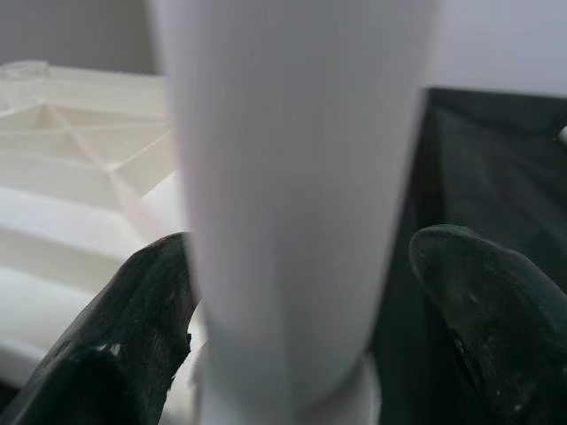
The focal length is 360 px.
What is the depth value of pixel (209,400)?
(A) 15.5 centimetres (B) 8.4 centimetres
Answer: (B) 8.4 centimetres
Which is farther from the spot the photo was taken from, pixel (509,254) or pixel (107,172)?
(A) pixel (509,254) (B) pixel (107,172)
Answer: (B) pixel (107,172)
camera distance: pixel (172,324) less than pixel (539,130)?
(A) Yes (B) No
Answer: (A) Yes
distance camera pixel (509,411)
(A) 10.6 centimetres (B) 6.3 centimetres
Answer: (B) 6.3 centimetres
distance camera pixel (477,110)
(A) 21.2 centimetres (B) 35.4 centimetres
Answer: (B) 35.4 centimetres
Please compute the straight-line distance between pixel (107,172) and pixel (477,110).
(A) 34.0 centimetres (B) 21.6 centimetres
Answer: (A) 34.0 centimetres
